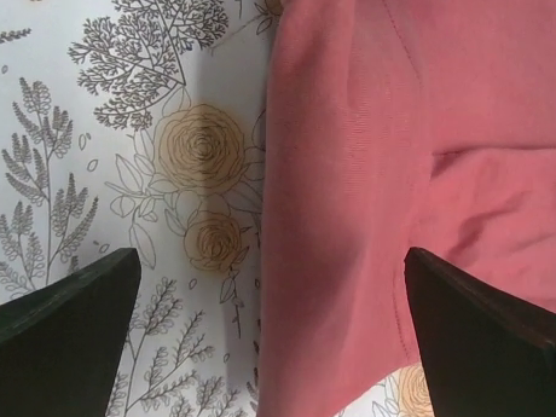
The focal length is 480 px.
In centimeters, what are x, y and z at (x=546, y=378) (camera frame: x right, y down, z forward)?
(4.1, 2.6, 7.3)

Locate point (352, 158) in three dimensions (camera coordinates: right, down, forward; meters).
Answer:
(0.024, -0.016, 0.152)

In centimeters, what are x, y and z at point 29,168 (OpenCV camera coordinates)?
(-9.8, -1.6, 18.6)

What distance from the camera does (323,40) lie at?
0.461ft

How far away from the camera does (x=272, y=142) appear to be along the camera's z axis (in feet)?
0.515

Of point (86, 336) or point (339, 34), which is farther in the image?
point (339, 34)

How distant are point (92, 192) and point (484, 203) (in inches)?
7.48

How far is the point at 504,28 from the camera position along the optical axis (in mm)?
257

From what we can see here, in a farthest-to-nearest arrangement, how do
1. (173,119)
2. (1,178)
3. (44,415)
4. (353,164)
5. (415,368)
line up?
(415,368) → (173,119) → (1,178) → (353,164) → (44,415)

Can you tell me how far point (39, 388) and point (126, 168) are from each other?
123 millimetres

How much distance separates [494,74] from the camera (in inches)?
10.03

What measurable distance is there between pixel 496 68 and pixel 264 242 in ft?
0.570

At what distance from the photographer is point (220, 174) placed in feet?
0.696

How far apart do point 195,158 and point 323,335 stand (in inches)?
3.75

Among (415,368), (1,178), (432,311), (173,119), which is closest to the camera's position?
(432,311)

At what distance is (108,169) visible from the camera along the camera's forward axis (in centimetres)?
19.6

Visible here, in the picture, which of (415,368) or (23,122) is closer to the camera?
(23,122)

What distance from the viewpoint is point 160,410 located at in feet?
0.675

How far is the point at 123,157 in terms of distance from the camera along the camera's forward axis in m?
0.198

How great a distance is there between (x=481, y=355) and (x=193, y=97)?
157mm

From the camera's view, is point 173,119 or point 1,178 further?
point 173,119

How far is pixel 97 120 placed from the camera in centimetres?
19.4

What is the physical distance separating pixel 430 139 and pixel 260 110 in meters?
0.085
